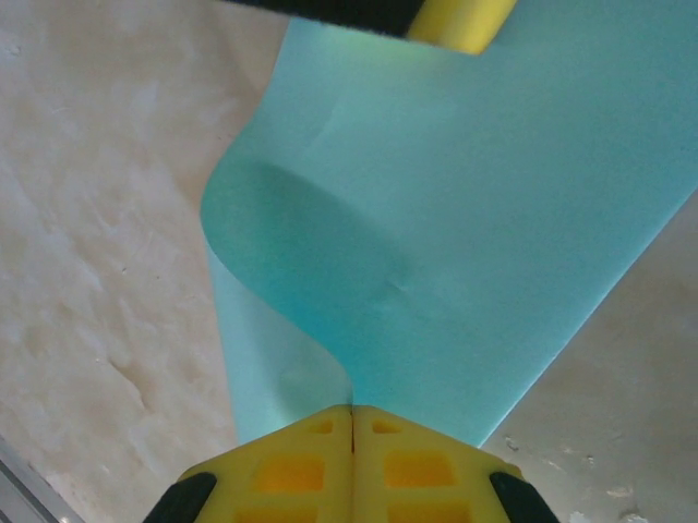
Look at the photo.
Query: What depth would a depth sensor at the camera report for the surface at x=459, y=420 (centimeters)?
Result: 10.8
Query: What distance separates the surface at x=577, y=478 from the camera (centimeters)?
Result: 9.8
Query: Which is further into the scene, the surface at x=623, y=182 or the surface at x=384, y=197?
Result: surface at x=384, y=197
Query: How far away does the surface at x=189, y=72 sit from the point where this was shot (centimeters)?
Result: 12.8
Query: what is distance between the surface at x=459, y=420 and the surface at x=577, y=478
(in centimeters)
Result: 2.9
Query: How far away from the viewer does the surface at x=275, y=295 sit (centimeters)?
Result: 12.7
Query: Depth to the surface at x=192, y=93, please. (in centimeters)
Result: 12.9
